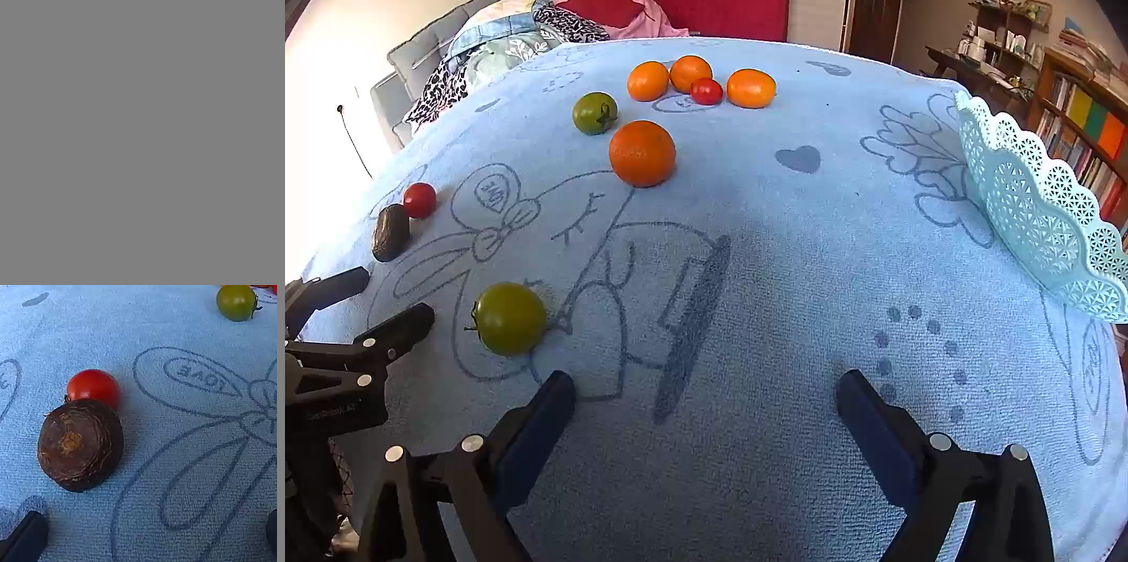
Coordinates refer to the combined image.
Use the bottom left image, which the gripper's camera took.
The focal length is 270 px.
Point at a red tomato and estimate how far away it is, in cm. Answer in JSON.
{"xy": [94, 388], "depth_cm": 13.2}
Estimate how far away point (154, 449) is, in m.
0.133
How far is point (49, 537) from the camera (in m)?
0.106
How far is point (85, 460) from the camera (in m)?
0.106
